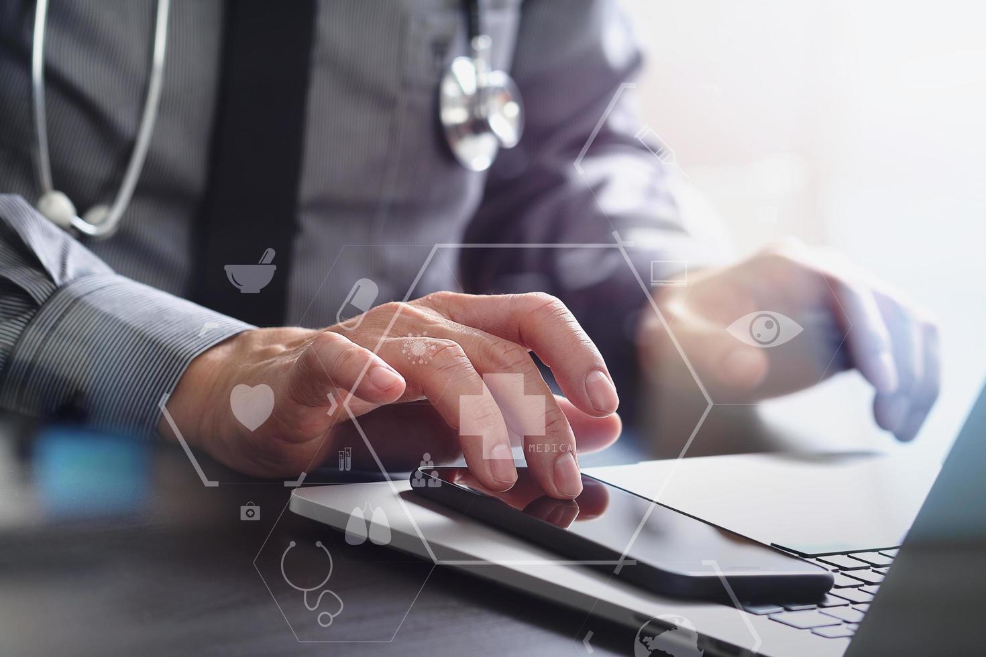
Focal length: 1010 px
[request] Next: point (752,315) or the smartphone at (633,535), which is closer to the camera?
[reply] The smartphone at (633,535) is in front.
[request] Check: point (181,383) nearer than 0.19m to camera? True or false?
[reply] False.
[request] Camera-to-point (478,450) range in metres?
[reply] I'd estimate 0.321m.
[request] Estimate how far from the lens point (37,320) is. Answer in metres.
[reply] Looks like 0.458m.
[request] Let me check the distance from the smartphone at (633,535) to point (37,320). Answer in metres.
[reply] Just about 0.299m.
